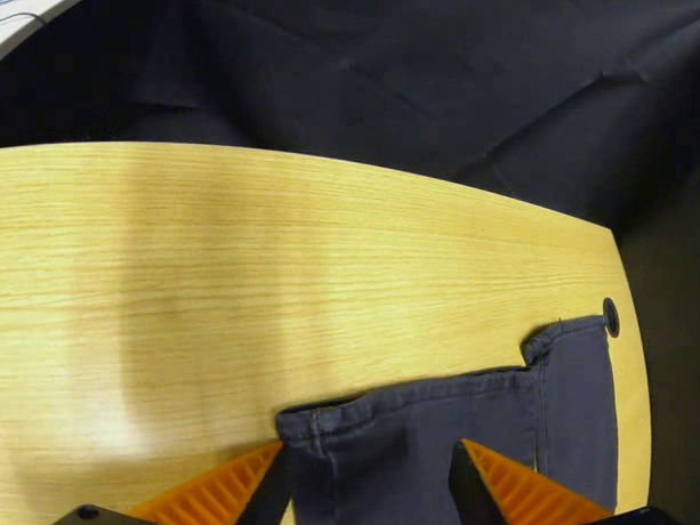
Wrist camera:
Work out how far the light wooden table at (x=109, y=266) is from the camera's viewpoint. Report lengths in meters. Tell me briefly.

About 0.135 m from the camera.

Which is at less depth: the leg cuffs at (x=441, y=404) or pixel (x=294, y=414)? Tell me briefly.

That would be pixel (x=294, y=414).

What depth does the camera see pixel (x=339, y=395) at in meters? Tell me briefly.

Pixel (x=339, y=395) sits about 0.169 m away.

Which object, pixel (x=327, y=397) or pixel (x=602, y=131), has more distance to the camera? Tell me briefly.

Pixel (x=602, y=131) is further away.

